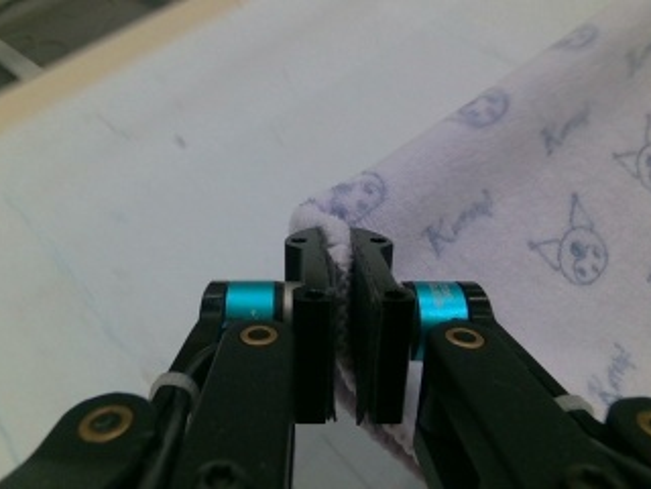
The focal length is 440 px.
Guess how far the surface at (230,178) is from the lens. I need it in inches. Its depth is about 9.3 in.
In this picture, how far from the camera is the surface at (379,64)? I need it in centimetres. The depth is 28.8 cm.
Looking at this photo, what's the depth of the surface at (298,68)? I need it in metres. 0.288 m, roughly.
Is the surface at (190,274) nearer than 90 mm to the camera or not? No.
